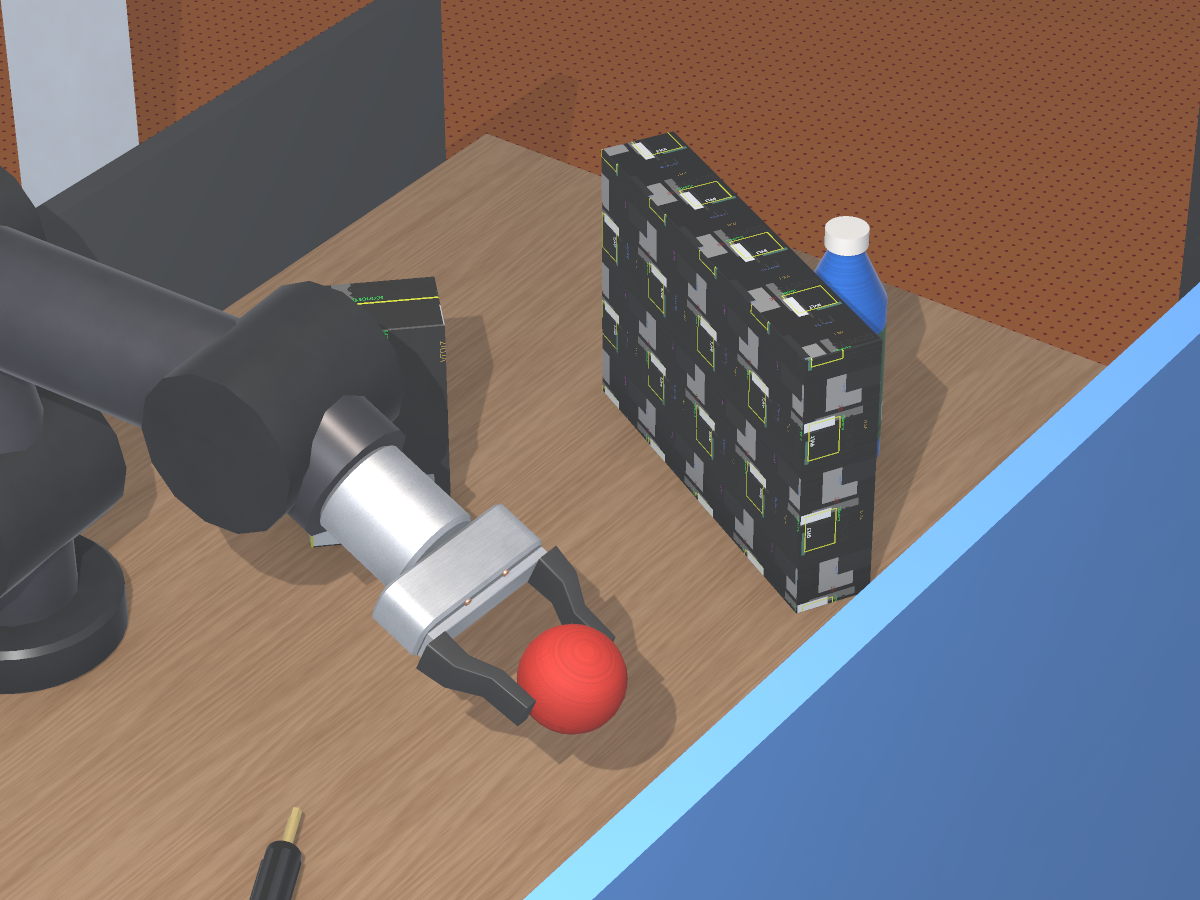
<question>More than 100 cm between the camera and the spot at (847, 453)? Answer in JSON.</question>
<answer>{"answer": true}</answer>
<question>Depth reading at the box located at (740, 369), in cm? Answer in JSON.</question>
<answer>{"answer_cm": 235}</answer>
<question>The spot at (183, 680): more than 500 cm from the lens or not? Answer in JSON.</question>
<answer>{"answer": false}</answer>
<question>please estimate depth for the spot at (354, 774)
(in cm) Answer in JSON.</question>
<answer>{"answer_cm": 224}</answer>
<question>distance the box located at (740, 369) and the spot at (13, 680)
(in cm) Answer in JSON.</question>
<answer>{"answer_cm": 51}</answer>
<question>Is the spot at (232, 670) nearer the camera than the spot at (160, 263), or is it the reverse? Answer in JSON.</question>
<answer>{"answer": "spot at (232, 670)"}</answer>
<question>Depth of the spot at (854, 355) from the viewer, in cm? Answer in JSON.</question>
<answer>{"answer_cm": 227}</answer>
